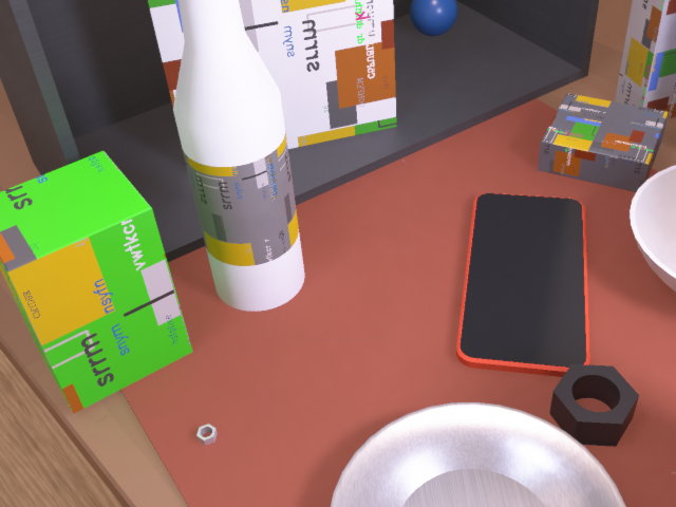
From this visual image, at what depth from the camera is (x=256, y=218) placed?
48.7 cm

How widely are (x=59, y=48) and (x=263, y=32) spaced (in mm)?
169

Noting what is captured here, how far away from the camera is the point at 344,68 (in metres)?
0.618

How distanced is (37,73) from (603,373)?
0.347 m

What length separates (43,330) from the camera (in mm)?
441

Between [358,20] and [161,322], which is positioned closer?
[161,322]

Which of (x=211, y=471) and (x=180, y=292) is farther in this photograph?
(x=180, y=292)

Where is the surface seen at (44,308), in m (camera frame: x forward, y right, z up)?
(0.434, -0.152, -0.029)

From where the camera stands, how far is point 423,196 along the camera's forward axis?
61.1cm

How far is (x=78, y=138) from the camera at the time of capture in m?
0.685

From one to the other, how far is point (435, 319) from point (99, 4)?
0.352 meters

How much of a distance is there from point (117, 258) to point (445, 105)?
0.338m

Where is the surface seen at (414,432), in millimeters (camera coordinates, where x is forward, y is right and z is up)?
(442, 40, -94)

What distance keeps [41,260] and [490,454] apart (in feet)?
0.819

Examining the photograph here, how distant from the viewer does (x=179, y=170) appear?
642 mm

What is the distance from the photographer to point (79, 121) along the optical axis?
0.680 meters

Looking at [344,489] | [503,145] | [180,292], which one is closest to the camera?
[344,489]

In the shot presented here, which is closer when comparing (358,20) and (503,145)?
(358,20)

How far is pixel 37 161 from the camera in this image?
2.105ft

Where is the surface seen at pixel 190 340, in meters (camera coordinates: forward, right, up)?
(0.523, -0.092, -0.054)

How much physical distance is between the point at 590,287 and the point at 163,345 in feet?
0.881

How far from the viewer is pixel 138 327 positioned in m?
0.478

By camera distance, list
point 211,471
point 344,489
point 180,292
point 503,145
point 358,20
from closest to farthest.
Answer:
1. point 344,489
2. point 211,471
3. point 180,292
4. point 358,20
5. point 503,145
